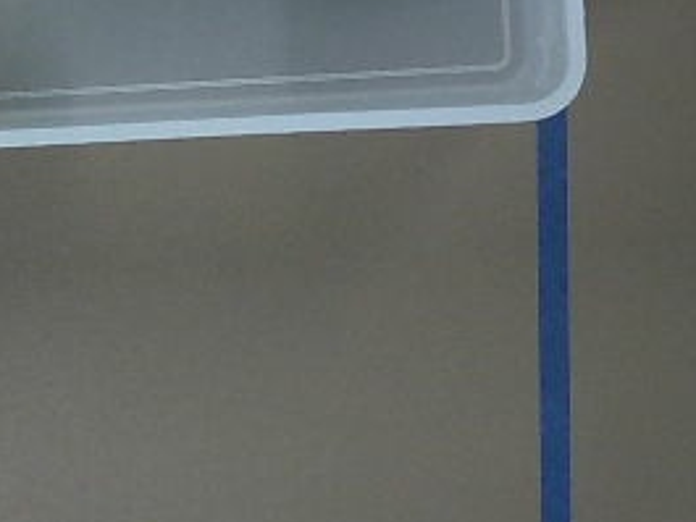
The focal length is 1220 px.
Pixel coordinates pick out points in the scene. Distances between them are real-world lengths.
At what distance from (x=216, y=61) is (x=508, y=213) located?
110 mm

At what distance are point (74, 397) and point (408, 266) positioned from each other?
0.122 metres

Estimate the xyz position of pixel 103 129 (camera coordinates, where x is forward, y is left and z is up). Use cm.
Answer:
(31.0, 6.1, 3.3)

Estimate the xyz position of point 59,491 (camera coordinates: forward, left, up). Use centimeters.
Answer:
(43.1, 9.8, -7.8)

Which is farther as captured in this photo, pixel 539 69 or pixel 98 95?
pixel 98 95

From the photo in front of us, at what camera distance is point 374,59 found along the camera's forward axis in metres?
0.402

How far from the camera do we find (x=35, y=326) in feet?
1.393

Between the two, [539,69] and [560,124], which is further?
[560,124]

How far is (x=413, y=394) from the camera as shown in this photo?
0.414 metres

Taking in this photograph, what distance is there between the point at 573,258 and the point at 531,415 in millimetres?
55

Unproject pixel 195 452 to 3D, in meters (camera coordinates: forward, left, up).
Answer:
(0.424, 0.051, -0.064)

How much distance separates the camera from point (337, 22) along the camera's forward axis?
15.81 inches

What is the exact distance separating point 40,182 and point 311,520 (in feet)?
0.480

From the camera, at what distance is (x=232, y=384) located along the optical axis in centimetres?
42.0

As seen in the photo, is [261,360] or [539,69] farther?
[261,360]

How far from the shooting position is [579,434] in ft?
1.347

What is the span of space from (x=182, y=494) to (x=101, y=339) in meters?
0.059

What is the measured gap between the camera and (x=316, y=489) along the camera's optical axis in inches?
16.60

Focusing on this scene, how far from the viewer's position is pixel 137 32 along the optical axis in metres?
0.409

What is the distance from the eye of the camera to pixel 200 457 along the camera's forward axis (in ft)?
1.392

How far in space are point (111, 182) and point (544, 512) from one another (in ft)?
0.600
